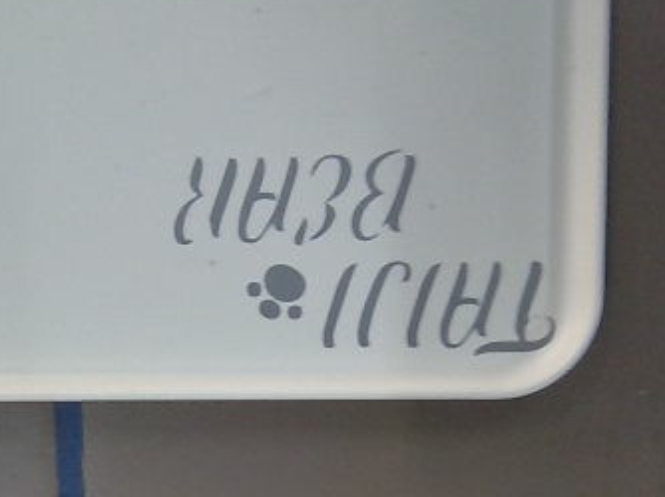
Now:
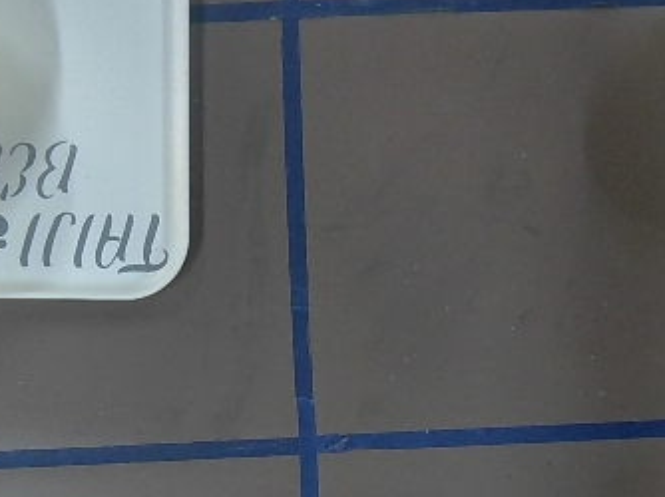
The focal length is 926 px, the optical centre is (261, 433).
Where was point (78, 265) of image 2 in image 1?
[413, 344]
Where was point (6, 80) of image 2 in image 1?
[305, 57]
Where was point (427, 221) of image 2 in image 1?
out of view
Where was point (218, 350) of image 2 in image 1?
[627, 475]
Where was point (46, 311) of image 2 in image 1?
[361, 414]
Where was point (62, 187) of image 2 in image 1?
[391, 223]
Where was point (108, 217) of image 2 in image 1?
[462, 268]
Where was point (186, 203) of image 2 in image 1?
[589, 246]
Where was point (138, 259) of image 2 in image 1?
[507, 333]
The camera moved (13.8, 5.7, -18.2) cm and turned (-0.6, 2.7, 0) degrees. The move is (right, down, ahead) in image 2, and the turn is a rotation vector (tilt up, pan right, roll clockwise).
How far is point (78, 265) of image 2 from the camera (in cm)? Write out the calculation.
Same point in image 1: (413, 344)
Lens distortion: small
Without the rotation = (413, 344) rotated by (0.6, -2.7, 0) degrees = (369, 335)
Shift in x = 369 - 78 = 291 px
Pixels from centre = 369 - 261 = 108 px
Depth = (focal length * move right - pixels from centre * move ahead) / shift = (926 * 13.8 - 108 * (-18.2)) / 291 = (12778.8 - (-1965.6)) / 291 = 14744.4 / 291 = 50.7 cm
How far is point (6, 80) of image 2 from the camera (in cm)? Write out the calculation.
Same point in image 1: (305, 57)
Lens distortion: small
Without the rotation = (305, 57) rotated by (0.6, -2.7, 0) degrees = (261, 46)
Shift in x = 261 - 6 = 255 px
Pixels from centre = 261 - 261 = 0 px
Depth = (focal length * move right - pixels from centre * move ahead) / shift = (926 * 13.8 - 0 * (-18.2)) / 255 = (12778.8 - 0) / 255 = 12778.8 / 255 = 50.1 cm
